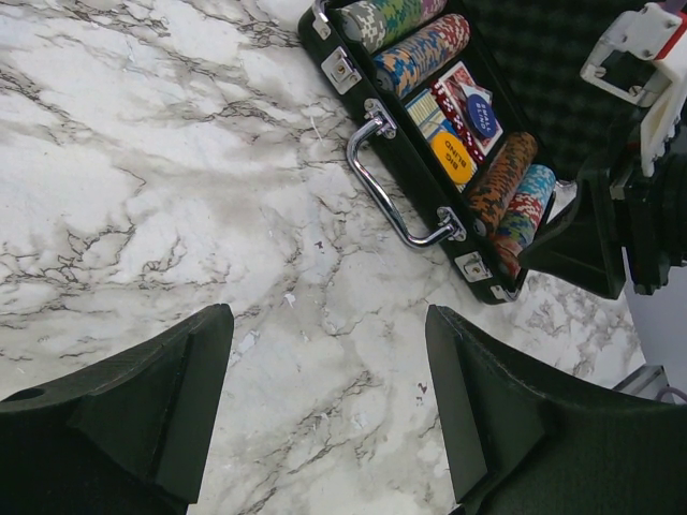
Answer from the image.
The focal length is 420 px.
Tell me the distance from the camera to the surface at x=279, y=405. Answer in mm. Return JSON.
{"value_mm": 247}
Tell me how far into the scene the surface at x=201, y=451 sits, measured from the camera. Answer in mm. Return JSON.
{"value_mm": 118}
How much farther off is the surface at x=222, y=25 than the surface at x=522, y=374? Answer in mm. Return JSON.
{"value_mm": 206}
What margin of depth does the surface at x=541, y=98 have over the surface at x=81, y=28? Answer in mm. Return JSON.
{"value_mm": 241}
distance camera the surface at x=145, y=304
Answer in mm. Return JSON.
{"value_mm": 214}
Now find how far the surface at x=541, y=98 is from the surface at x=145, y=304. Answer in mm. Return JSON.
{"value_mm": 458}
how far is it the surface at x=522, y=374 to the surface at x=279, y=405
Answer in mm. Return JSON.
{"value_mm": 191}
